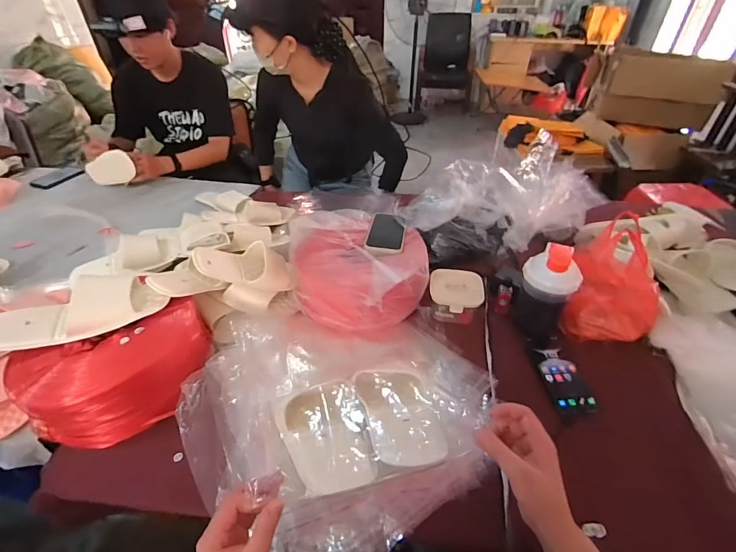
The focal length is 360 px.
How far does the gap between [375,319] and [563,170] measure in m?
0.71

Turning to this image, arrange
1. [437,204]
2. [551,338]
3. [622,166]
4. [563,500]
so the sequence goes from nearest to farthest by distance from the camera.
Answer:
[563,500], [551,338], [437,204], [622,166]

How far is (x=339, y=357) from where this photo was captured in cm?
68.6

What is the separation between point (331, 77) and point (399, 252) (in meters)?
0.66

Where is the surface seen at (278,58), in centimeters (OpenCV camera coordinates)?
(-24.7, -60.2, 101.0)

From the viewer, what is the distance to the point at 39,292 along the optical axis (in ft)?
2.72

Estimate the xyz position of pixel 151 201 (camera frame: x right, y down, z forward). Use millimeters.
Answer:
(-742, -254, 1247)

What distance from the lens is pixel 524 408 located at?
1.454ft

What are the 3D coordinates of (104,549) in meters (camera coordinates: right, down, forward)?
(-0.776, 0.806, 1.075)

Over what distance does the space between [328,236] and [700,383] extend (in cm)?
80.4

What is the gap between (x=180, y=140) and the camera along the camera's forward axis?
1.68m

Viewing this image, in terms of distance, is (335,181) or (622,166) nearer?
(335,181)

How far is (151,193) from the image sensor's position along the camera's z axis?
1.31m

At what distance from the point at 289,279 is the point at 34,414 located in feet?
1.53

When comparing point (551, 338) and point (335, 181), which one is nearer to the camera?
point (551, 338)

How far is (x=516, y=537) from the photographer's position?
18.68 inches

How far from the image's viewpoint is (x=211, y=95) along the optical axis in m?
1.56

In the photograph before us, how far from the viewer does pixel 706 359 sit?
2.381 feet

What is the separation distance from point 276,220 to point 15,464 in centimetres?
79.5

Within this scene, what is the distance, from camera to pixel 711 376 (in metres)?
0.71

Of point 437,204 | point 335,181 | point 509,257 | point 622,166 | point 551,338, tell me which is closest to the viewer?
point 551,338

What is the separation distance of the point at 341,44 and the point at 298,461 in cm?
106.3

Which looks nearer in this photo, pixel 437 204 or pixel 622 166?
pixel 437 204
